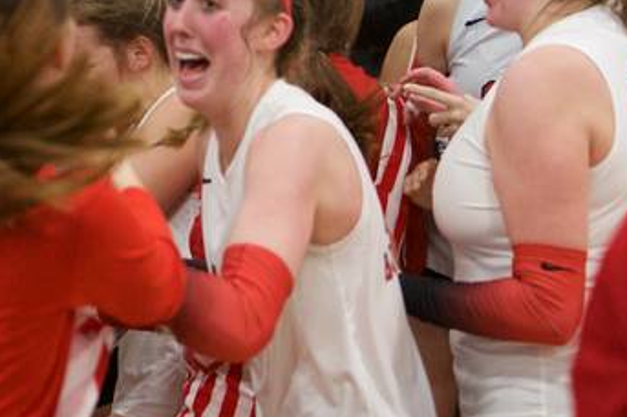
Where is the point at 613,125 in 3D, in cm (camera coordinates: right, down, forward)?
(52, -14, 310)

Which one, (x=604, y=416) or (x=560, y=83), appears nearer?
(x=604, y=416)

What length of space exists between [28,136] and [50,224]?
127 mm

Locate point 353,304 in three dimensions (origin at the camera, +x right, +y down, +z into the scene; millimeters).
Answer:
(66, 160, 2988)

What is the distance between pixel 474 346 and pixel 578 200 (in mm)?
370

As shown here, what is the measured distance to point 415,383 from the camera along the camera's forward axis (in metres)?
3.10

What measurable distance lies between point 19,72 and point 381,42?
240 centimetres

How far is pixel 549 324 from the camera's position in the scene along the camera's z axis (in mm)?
3011

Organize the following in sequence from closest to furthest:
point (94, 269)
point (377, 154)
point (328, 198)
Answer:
point (94, 269) < point (328, 198) < point (377, 154)

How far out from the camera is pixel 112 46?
3794mm

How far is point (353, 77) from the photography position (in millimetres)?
3710

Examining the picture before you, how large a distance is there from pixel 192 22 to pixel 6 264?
724mm

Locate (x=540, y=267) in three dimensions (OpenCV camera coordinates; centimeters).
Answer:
(38, 10, 301)

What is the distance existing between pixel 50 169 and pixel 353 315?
2.40 ft

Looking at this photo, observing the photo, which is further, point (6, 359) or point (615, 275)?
point (6, 359)

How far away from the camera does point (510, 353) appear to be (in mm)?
3151

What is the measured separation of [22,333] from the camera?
2.47 m

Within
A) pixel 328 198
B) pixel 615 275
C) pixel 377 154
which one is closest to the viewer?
pixel 615 275

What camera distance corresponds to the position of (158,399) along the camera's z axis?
3782 mm

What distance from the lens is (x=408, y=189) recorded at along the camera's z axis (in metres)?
3.64

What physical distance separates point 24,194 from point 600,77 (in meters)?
1.18

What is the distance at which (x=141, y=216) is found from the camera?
2.49 meters
